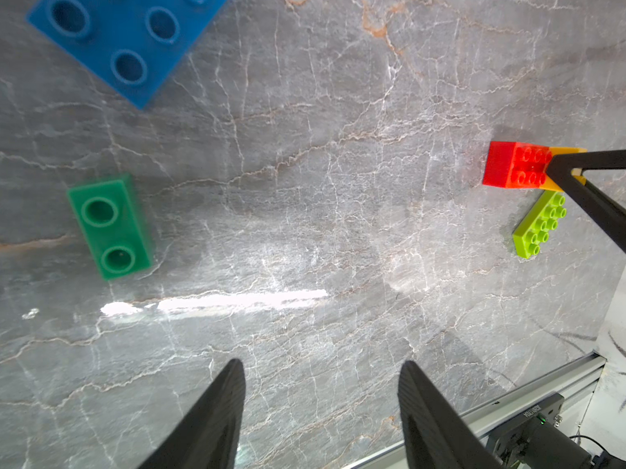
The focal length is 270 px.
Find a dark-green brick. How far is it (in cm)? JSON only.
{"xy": [109, 226], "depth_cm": 9.2}
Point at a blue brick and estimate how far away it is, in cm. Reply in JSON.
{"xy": [132, 30], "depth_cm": 8.2}
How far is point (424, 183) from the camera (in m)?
0.186
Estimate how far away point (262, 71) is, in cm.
12.0
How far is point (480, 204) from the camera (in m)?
0.223
